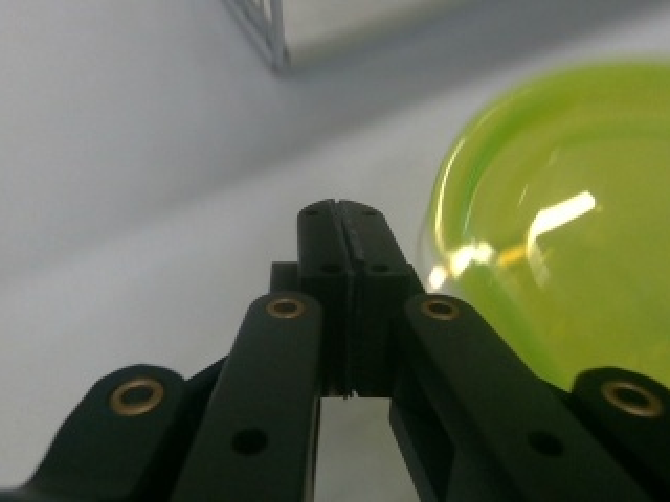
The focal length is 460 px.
The camera depth at the surface at (101, 199) is 16.9 centimetres.
In camera coordinates, the surface at (522, 139) has a depth of 17.4 centimetres.
The surface at (633, 197) is at a depth of 16.9 centimetres.
The camera sees the surface at (534, 76) at a depth of 20.6 centimetres.
The nearer to the camera, of the surface at (155, 362) and the surface at (296, 312), is the surface at (296, 312).
As the crow flies, the surface at (155, 362) to the surface at (633, 197) is 17.5 centimetres.
The surface at (520, 283) lies at roughly 15.0 centimetres from the camera.
